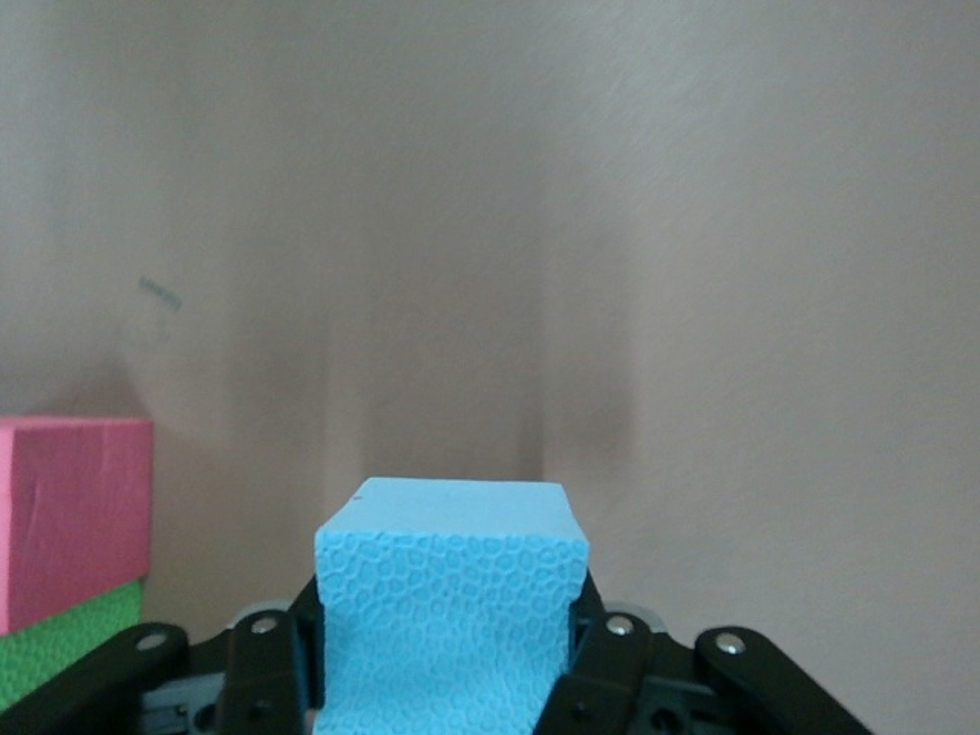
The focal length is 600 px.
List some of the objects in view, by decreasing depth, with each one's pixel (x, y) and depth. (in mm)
1. pink foam block: [75, 492]; 192 mm
2. green foam block: [29, 657]; 180 mm

